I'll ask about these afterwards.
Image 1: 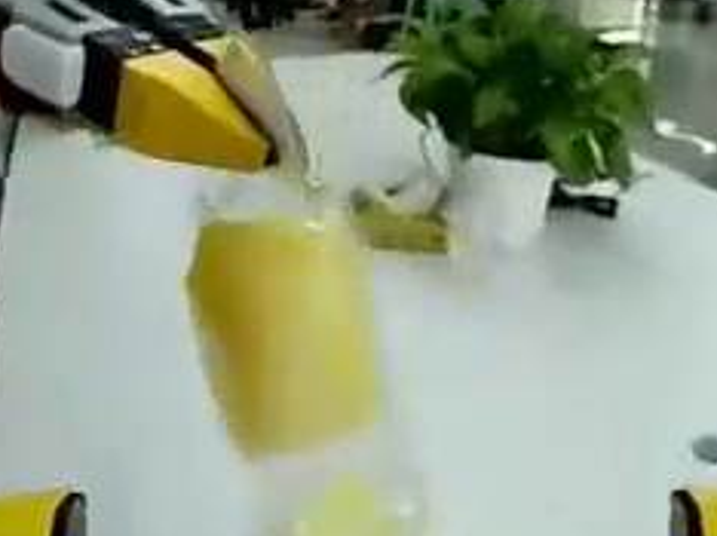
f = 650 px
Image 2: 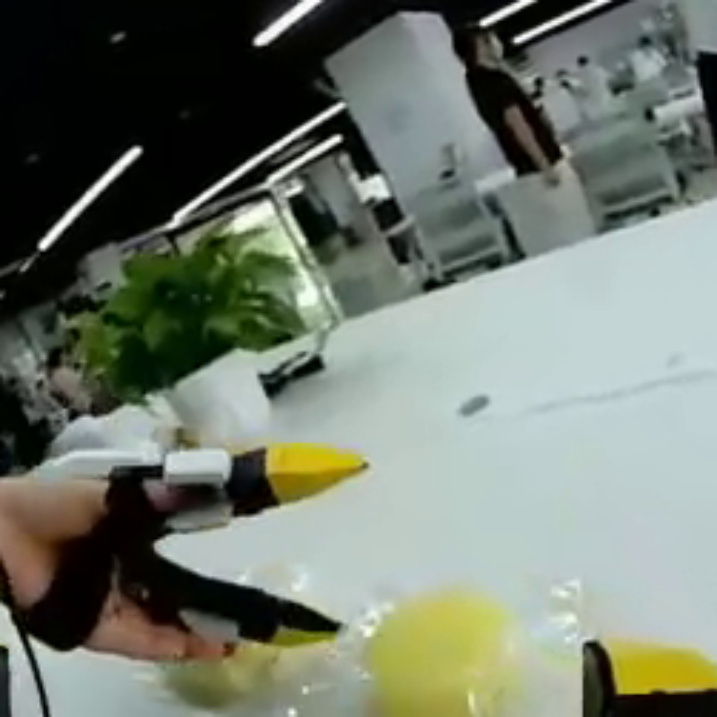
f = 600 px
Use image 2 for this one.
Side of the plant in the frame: left.
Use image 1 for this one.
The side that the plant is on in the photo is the right.
